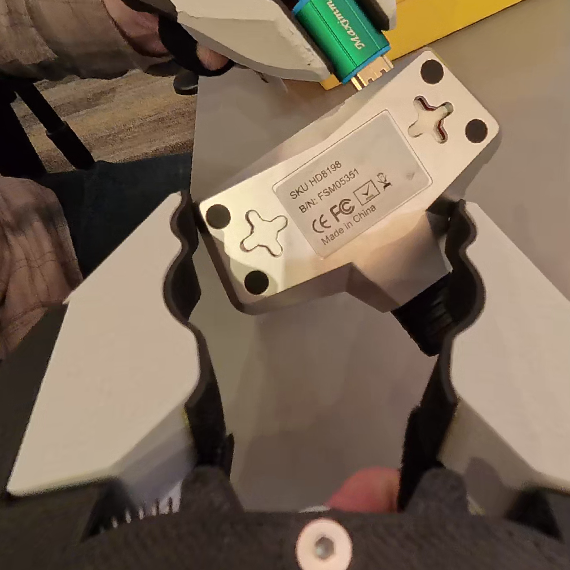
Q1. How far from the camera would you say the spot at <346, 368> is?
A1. 23.7 centimeters.

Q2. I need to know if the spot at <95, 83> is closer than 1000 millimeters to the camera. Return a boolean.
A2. False

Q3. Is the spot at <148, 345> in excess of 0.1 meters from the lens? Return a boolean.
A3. False

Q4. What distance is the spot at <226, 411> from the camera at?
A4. The spot at <226, 411> sits about 24.5 centimeters away.

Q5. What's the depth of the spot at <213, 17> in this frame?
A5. It's roughly 14.0 centimeters from the lens.

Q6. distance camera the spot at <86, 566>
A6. Estimated at 5.4 centimeters.

